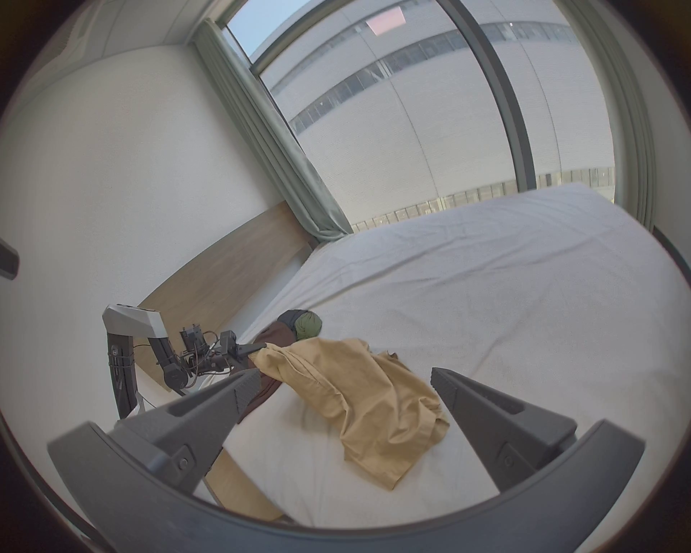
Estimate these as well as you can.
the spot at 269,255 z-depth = 123 centimeters
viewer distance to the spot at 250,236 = 114 centimeters
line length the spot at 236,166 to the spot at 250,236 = 58 centimeters
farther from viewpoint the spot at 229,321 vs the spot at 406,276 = the spot at 229,321
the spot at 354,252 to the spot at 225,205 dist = 91 centimeters
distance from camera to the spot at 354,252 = 113 centimeters
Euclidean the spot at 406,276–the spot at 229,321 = 96 centimeters
